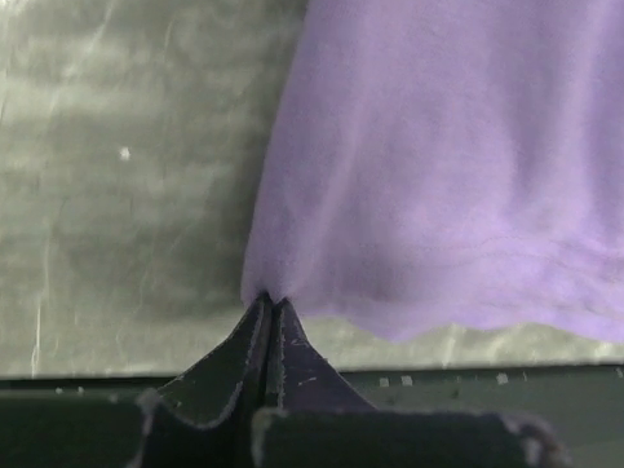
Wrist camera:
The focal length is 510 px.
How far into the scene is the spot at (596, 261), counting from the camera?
0.185 meters
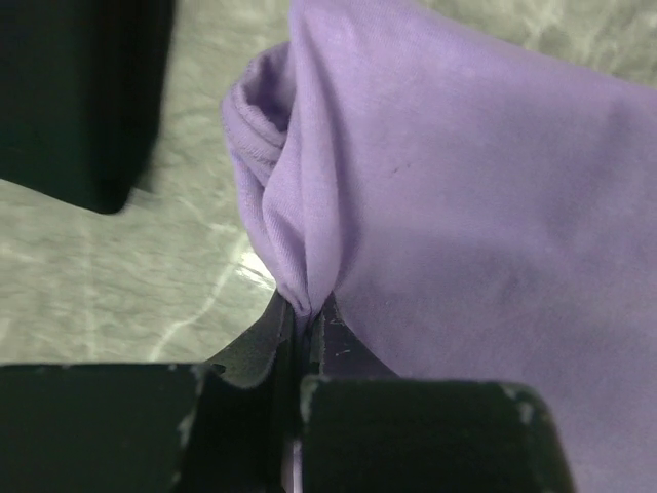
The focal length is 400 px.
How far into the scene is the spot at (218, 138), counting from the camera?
0.180 meters
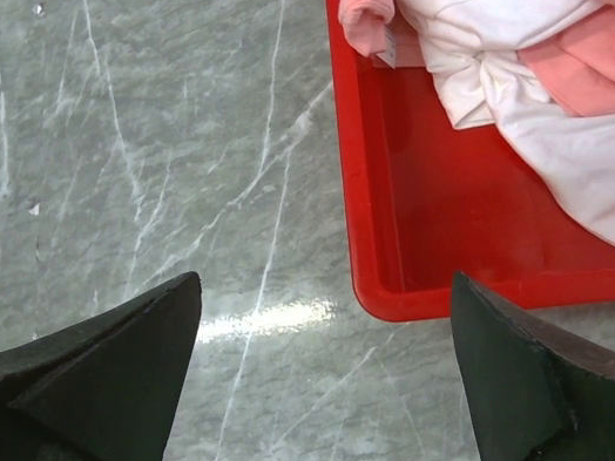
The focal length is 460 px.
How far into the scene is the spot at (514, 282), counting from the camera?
0.204 meters
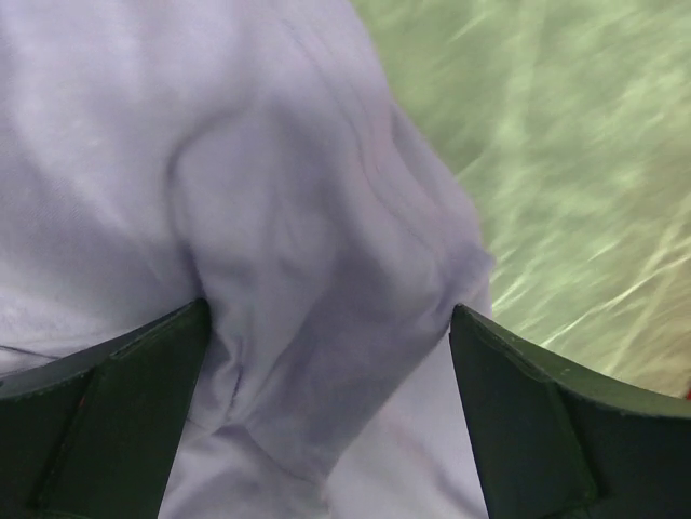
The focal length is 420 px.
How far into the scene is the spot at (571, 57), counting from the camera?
0.172 meters
